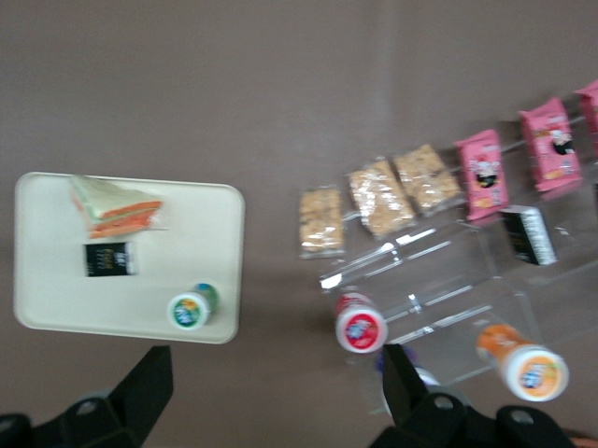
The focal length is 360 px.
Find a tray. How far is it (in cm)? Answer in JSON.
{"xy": [38, 280], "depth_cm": 61.0}
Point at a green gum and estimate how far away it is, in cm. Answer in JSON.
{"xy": [190, 310], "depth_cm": 52.2}
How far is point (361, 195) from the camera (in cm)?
55.6
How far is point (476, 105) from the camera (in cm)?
56.9
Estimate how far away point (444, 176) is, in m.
0.534
